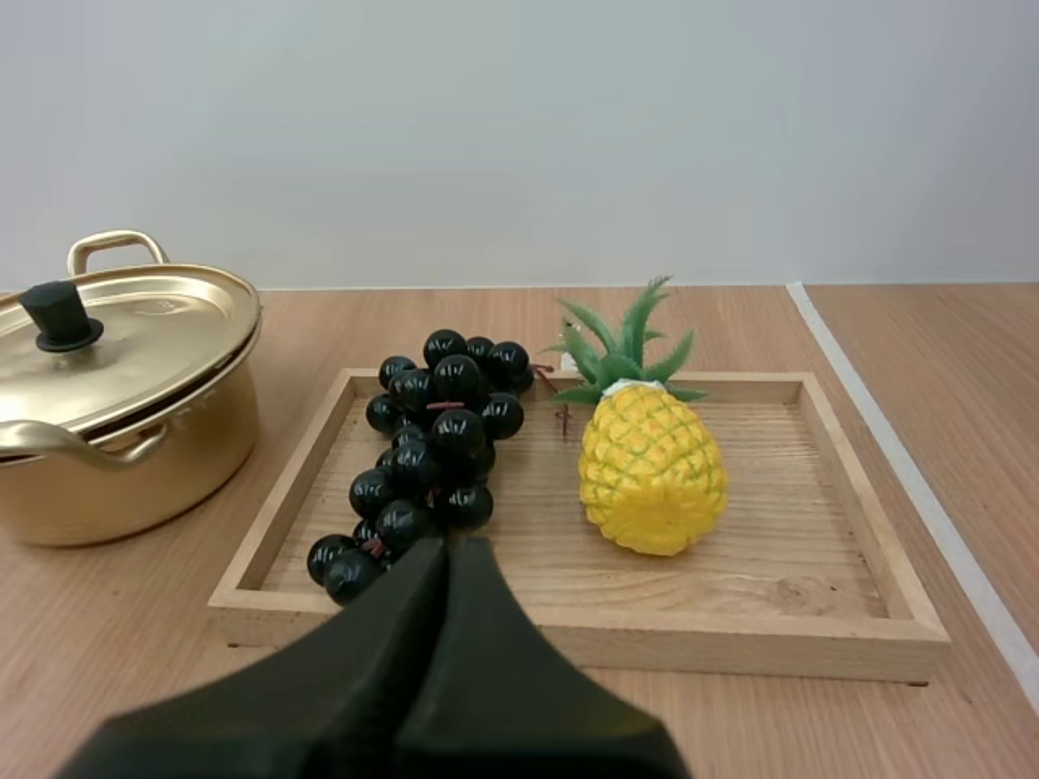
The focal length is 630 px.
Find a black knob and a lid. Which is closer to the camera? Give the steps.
Black knob: pixel (52, 304), depth ≈ 27.8 cm
Lid: pixel (153, 328), depth ≈ 30.6 cm
Depths: 27.8 < 30.6
Answer: black knob
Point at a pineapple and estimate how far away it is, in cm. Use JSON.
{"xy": [655, 482], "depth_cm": 22.4}
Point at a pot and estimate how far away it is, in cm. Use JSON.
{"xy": [127, 396], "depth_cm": 26.1}
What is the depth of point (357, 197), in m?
0.451
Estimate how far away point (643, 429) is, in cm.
23.7
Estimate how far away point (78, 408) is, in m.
0.255
